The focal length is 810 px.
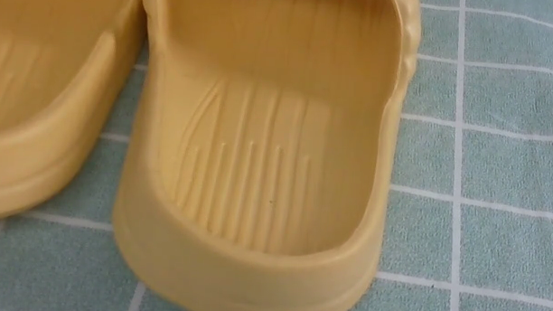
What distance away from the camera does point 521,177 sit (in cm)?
29.4

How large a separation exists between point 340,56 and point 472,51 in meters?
0.069

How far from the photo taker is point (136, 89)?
0.307 m

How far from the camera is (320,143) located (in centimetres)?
27.5

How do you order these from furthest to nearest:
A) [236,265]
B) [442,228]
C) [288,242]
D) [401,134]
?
[401,134] > [442,228] > [288,242] > [236,265]

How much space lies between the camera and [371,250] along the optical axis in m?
0.239

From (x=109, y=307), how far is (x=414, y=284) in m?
0.092

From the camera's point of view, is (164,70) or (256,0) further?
(256,0)

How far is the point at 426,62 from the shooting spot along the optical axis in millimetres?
337

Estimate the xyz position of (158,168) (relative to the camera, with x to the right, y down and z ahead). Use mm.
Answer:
(-34, 4, 239)

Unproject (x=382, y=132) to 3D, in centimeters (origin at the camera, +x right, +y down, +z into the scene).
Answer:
(3.5, -0.8, 26.9)

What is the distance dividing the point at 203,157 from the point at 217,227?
0.029 meters

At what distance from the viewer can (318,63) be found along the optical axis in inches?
12.16

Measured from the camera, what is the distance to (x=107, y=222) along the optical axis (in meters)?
0.263

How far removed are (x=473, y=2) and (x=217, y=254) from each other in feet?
0.696

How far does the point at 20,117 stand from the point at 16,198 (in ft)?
0.114

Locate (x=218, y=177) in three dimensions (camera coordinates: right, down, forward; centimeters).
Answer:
(-1.8, 0.7, 25.9)

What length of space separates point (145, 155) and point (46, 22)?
9.6 cm

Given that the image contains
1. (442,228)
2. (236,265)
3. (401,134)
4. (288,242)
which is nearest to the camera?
(236,265)

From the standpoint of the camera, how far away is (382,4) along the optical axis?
31.4 cm

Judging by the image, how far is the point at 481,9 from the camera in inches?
14.52

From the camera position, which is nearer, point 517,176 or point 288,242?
point 288,242

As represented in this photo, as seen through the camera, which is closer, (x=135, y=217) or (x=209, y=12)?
(x=135, y=217)
